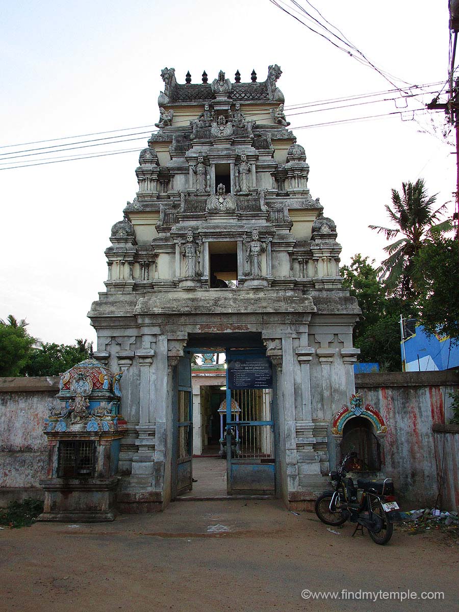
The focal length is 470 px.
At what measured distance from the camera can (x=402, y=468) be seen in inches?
397

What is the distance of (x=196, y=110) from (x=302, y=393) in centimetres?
983

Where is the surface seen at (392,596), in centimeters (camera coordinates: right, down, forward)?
(192, 341, 546)

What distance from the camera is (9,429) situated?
10.7 meters

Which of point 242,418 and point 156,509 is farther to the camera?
point 242,418

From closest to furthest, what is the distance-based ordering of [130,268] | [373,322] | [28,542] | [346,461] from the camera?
[28,542] → [346,461] → [130,268] → [373,322]

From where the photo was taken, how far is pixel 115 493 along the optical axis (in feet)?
31.8

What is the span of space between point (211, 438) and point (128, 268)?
23.0 metres

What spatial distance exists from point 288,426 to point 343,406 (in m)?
1.25

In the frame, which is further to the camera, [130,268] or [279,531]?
[130,268]

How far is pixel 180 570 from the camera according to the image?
250 inches

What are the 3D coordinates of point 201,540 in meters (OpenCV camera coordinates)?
(-0.47, 3.96, 7.85)

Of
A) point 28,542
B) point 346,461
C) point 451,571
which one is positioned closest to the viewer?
point 451,571

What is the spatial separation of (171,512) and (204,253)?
5.84 m

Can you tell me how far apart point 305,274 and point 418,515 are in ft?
18.8

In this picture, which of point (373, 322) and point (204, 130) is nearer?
point (204, 130)

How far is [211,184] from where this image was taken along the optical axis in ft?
40.3

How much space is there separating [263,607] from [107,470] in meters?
5.02

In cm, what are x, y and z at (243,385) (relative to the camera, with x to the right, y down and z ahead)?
(34, 202, 1186)

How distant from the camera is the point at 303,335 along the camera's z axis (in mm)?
10523

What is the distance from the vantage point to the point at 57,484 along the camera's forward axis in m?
9.17

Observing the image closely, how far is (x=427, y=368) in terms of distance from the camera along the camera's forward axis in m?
21.0

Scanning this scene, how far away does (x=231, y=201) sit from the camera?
11.7 m
